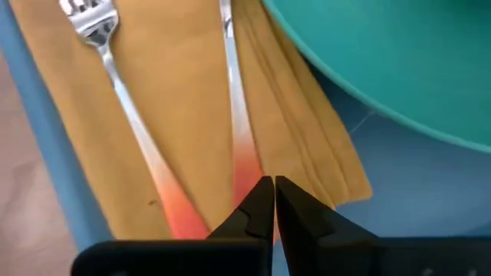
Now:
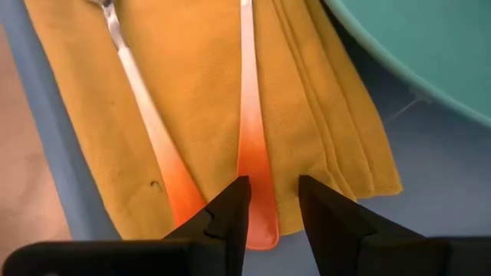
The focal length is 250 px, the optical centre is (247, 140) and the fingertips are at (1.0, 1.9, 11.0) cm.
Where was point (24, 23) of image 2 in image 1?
[28, 63]
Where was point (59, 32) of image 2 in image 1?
[61, 73]
